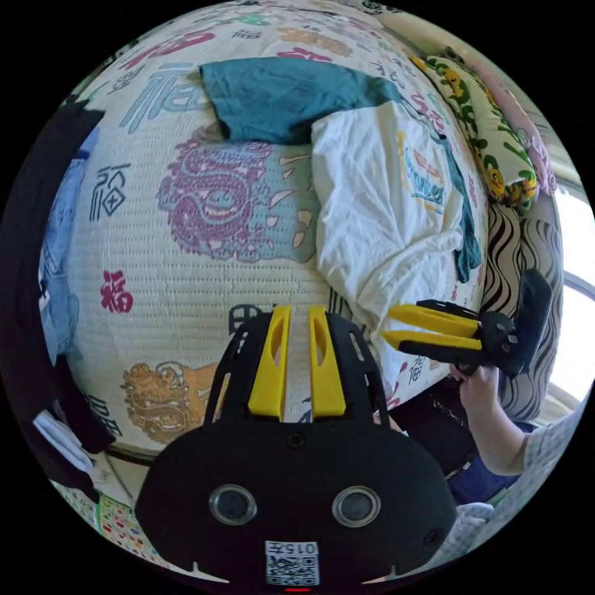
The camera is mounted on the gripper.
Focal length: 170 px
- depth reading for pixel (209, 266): 15.2 cm
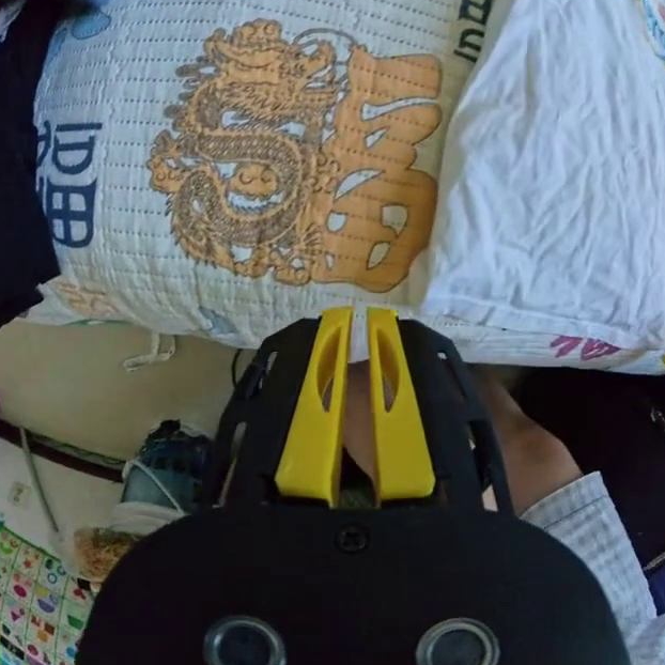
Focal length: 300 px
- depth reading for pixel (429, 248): 18.0 cm
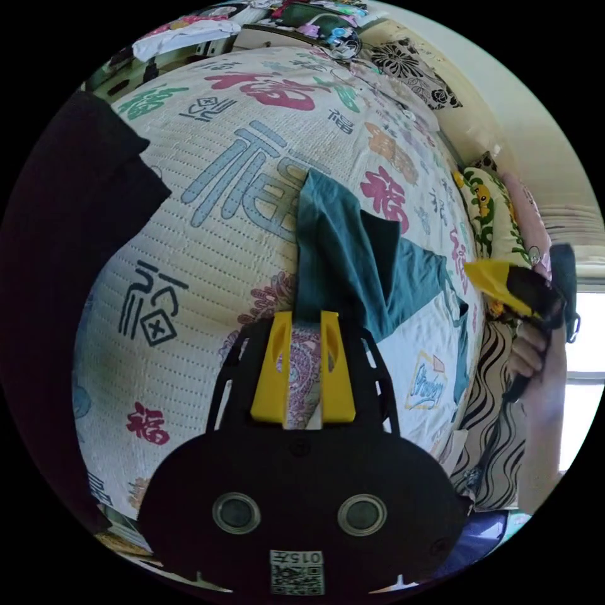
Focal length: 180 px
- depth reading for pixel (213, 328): 13.0 cm
